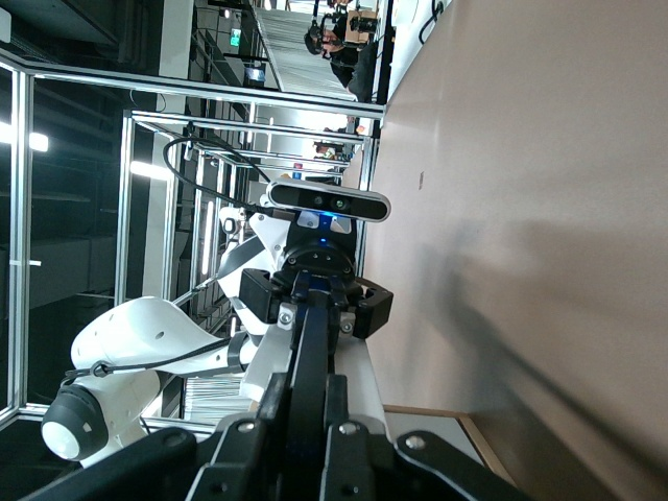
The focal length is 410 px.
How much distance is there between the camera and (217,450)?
109mm

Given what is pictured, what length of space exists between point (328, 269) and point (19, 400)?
161.7 centimetres

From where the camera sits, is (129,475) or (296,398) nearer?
(129,475)

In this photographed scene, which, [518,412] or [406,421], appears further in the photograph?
[406,421]

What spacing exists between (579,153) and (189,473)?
27.4 centimetres

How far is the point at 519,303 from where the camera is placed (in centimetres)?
31.2

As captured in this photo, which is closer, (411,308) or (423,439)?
(423,439)

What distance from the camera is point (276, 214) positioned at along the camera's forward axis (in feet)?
1.126

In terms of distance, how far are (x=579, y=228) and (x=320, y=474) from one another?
0.710 ft

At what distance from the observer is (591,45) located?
0.256 meters

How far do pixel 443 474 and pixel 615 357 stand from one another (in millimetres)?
162

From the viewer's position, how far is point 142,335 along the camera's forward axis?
50.3cm

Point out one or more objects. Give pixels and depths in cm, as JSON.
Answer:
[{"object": "bar", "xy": [310, 344], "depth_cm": 17.9}]

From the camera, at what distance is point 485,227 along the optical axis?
393 mm

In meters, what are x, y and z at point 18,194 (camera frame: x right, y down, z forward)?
(-1.042, -0.188, 1.309)

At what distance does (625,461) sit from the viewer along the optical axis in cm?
19.5

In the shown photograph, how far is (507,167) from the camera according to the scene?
35.9 cm

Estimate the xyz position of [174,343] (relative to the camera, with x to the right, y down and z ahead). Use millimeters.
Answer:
(-205, 116, 510)
